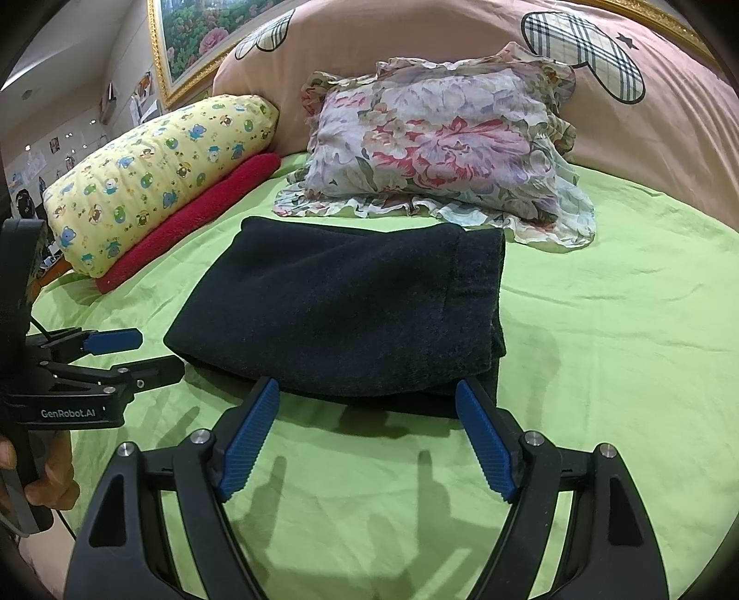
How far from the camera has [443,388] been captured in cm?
14.2

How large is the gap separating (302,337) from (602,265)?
29.5 cm

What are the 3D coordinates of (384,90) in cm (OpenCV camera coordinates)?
(2.5, -30.6, 32.1)

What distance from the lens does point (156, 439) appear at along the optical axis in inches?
6.55

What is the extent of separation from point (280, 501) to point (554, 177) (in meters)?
0.413

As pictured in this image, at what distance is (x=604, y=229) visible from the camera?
0.801 ft

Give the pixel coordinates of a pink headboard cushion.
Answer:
(462, 56)

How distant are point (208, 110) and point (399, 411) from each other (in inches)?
24.28

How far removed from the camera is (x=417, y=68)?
0.289 metres

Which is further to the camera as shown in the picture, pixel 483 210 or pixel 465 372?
pixel 483 210

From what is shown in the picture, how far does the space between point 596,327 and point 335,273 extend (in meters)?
0.213

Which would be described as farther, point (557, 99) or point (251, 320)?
point (557, 99)

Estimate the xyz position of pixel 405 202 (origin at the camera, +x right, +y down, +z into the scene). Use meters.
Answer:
(0.050, -0.130, 0.346)

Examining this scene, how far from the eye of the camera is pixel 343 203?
1.276ft

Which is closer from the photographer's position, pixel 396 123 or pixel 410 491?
pixel 410 491

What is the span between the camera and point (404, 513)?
0.412 feet

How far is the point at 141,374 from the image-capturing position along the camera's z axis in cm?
12.3

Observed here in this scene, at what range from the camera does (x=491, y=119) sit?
26.0 cm
